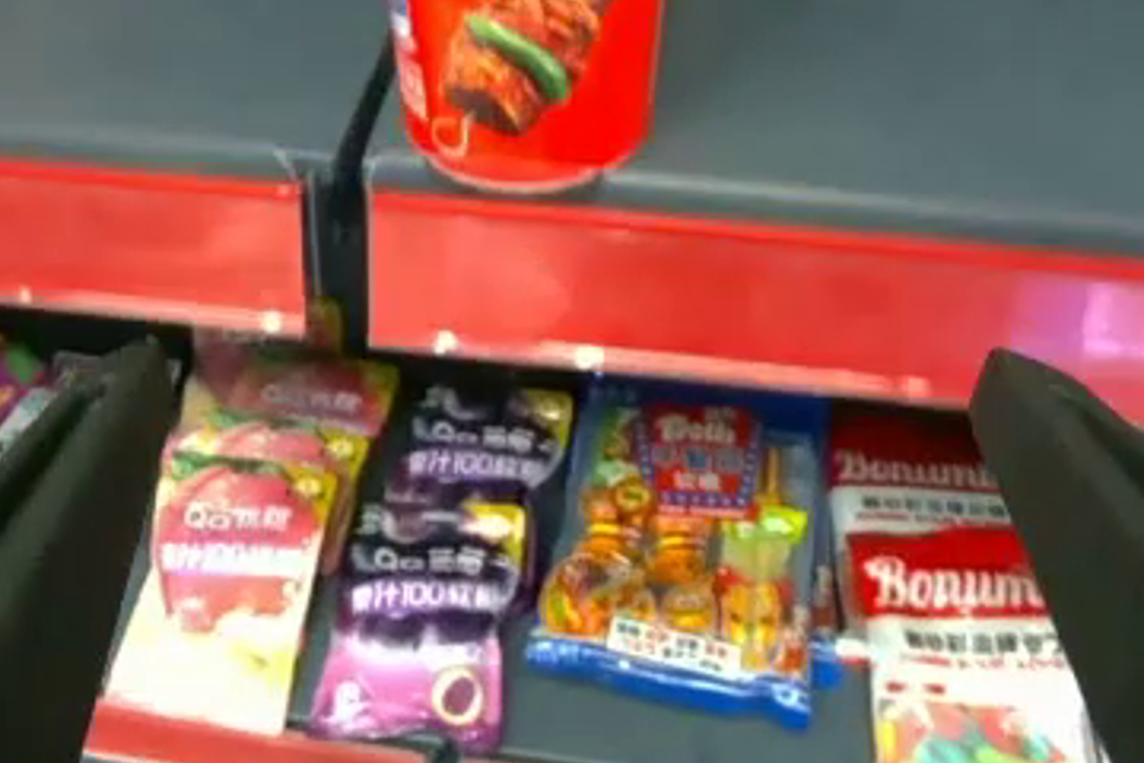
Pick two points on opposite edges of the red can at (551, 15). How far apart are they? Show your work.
True size: about 5.9 cm
Edge pixels: (398, 15), (659, 15)
Apparent size = 659 - 398 = 261 px
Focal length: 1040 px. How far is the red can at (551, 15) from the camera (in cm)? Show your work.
Depth = focal length * true size / apparent size = 1040 * 5.9 / 261 = 23.5 cm
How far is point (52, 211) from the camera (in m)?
0.287
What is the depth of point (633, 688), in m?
0.587
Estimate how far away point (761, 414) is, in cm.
68.0
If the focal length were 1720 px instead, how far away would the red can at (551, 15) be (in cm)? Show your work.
Depth = focal length * true size / apparent size = 1720 * 5.9 / 261 = 38.9 cm
